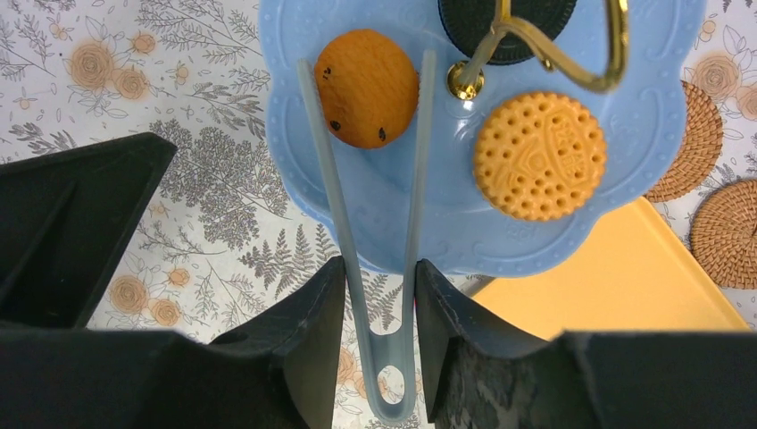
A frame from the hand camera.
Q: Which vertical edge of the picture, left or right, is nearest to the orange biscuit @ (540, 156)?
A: right
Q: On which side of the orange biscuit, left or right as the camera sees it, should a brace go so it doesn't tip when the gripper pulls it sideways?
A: left
